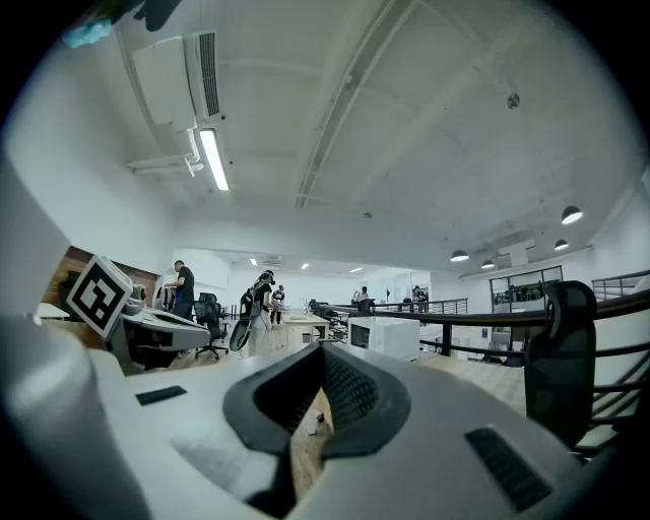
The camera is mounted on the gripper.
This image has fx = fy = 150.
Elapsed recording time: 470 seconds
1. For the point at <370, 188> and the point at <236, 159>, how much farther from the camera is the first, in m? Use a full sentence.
In this image, the point at <370, 188> is behind the point at <236, 159> by roughly 0.87 metres.
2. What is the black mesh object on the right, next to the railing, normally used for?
It is an office chair, which is normally used for sitting at a desk.
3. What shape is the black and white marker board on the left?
Square
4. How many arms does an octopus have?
Eight arms
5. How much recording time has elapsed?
The elapsed recording time is 470 seconds.
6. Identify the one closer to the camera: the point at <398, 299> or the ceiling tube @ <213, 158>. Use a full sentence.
Between the point at <398, 299> and the ceiling tube @ <213, 158>, the one closer to the camera is the ceiling tube @ <213, 158>.
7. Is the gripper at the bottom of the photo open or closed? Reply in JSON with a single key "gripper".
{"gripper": "open"}
